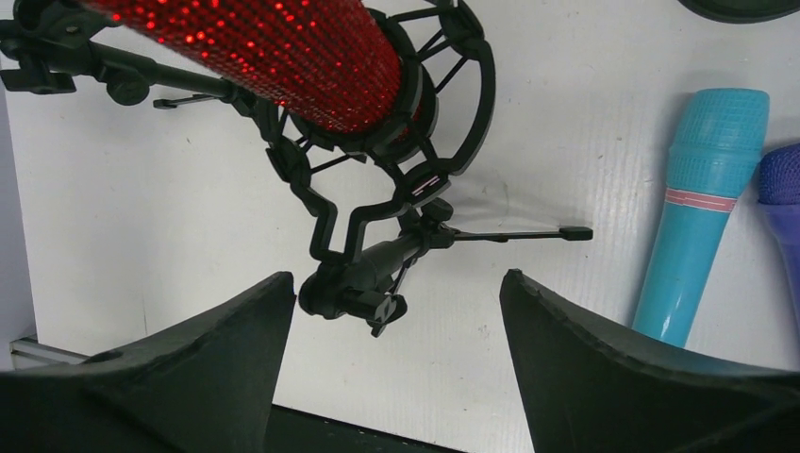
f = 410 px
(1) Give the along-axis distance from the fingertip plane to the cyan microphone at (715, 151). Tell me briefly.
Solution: About 102 mm along the axis.
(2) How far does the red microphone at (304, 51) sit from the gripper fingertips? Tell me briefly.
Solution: My estimate: 83 mm.
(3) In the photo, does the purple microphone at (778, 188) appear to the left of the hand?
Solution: no
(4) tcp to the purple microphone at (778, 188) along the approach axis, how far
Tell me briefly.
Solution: 85 mm more.
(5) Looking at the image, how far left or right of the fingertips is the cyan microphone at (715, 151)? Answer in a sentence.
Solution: My estimate is 183 mm to the right.
